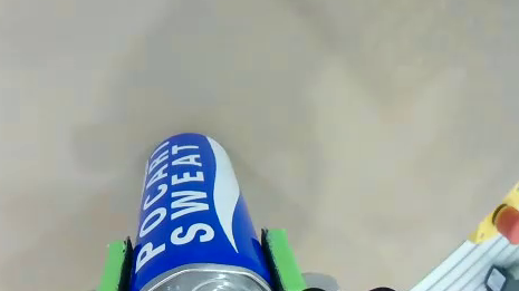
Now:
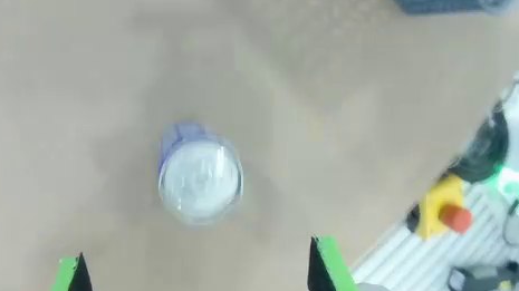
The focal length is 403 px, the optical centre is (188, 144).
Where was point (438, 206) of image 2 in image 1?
[495, 210]
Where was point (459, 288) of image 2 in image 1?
[496, 288]
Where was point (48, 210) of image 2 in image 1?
[1, 238]
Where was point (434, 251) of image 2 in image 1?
[477, 249]
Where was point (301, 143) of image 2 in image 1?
[354, 150]
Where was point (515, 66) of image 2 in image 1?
out of view
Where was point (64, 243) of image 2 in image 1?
[26, 278]
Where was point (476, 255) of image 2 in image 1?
[517, 252]
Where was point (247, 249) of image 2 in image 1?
hidden
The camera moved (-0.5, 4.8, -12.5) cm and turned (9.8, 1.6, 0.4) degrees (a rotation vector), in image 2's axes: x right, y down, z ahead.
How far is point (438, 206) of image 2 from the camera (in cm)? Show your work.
Match in image 1: (495, 210)
Lens distortion: too large to triangulate
Depth ~ 48.7 cm
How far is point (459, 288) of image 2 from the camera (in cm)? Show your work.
Match in image 1: (496, 288)
Lens distortion: too large to triangulate
Depth ~ 54.3 cm
